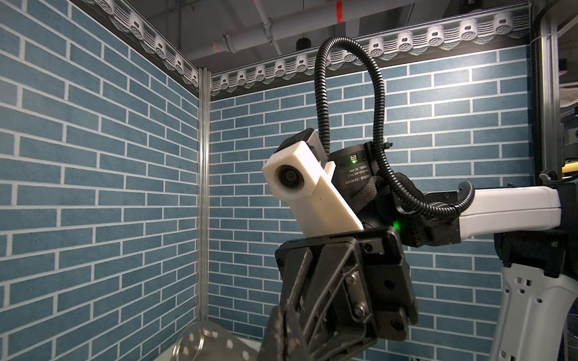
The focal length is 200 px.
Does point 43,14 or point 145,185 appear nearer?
point 43,14

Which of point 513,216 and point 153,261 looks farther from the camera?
point 153,261

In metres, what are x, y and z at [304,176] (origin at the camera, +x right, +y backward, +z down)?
(0.015, -0.126, -0.012)

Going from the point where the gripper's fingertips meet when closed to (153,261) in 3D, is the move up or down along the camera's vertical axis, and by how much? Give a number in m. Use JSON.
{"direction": "down", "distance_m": 0.132}

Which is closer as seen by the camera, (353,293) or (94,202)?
(353,293)

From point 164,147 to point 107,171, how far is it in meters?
0.189

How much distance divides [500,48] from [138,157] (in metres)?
1.035

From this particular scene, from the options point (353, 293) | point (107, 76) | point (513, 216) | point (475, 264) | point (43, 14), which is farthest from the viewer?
point (475, 264)

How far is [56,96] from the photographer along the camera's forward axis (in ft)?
1.362

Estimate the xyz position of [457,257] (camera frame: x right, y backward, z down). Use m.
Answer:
(0.498, -0.571, 0.157)

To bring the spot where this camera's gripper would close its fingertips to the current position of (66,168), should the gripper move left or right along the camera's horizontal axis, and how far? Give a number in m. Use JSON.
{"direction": "left", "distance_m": 0.455}

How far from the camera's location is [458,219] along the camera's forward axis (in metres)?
0.214

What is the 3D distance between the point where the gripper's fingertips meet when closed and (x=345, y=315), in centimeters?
6.0

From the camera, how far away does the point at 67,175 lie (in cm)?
43.2

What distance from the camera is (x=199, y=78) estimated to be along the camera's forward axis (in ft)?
2.670

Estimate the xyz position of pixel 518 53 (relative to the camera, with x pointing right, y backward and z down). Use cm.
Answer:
(62.4, -53.6, -35.6)

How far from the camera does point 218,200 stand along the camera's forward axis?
81.2 cm

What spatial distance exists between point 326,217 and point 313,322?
0.069 metres

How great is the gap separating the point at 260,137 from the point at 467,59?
25.41 inches

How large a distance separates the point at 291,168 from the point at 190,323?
2.849ft

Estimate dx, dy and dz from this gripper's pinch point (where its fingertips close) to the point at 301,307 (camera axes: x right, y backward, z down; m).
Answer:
(0.013, -0.029, 0.011)

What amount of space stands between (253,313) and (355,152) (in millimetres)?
735

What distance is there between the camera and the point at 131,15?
558mm

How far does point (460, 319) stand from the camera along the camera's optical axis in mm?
568

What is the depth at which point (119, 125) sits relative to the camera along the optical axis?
1.737 ft

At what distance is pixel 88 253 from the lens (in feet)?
1.531

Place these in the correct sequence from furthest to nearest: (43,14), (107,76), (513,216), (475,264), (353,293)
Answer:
(475,264), (107,76), (43,14), (513,216), (353,293)
